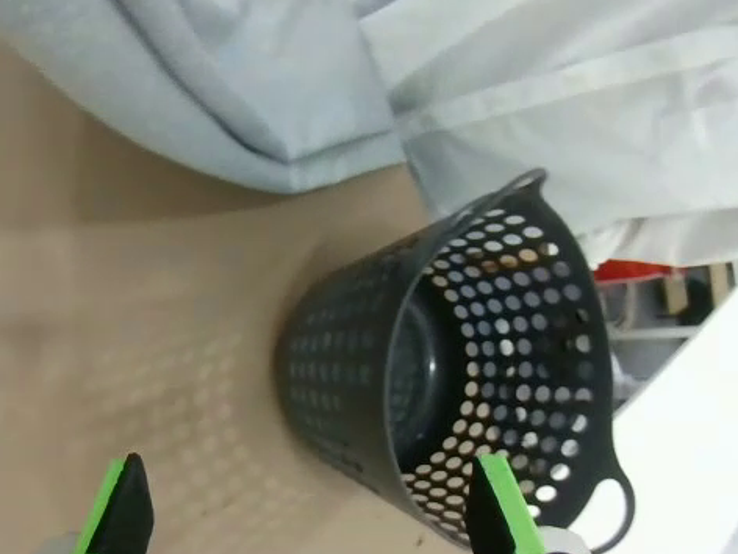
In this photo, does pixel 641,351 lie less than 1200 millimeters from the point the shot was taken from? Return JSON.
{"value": false}

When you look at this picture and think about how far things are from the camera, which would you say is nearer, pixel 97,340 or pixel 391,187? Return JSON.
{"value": "pixel 97,340"}

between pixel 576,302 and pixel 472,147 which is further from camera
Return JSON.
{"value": "pixel 472,147"}

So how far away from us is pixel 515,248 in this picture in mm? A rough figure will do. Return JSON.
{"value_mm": 454}

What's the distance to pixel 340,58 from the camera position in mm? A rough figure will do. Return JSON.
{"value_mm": 568}

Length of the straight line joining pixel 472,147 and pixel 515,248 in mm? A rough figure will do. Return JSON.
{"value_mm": 175}

